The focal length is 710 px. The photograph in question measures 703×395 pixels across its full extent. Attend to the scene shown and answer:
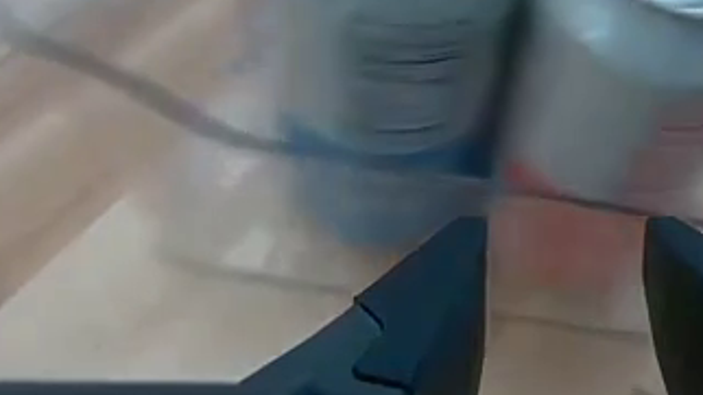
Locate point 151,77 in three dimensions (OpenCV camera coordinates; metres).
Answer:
(-0.074, -0.047, 0.287)

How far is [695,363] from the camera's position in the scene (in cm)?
7.9

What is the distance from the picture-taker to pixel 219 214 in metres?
0.256

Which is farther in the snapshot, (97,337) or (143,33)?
(143,33)

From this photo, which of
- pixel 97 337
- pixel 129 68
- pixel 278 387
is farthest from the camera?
pixel 129 68

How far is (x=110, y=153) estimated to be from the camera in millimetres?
269

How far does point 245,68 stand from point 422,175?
0.110 m

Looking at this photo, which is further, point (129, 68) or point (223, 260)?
point (129, 68)

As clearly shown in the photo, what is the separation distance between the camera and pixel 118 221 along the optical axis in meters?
0.255

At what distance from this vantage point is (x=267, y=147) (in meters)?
0.271

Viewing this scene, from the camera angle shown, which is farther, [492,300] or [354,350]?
[492,300]

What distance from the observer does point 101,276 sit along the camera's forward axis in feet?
0.802

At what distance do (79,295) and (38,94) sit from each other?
84 millimetres

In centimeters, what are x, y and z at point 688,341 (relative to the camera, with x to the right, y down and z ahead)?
(4.0, 1.8, 8.0)

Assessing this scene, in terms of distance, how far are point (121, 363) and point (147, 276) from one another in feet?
0.091

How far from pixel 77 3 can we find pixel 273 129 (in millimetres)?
101

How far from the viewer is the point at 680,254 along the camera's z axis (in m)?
0.083

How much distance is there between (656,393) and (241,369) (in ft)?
0.430

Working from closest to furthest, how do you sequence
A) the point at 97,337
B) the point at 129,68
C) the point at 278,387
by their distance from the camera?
the point at 278,387
the point at 97,337
the point at 129,68

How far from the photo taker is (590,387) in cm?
22.4

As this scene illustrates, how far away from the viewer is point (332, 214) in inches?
9.55

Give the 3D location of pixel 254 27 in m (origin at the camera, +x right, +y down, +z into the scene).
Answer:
(-0.039, -0.071, 0.303)

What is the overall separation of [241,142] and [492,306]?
109 millimetres
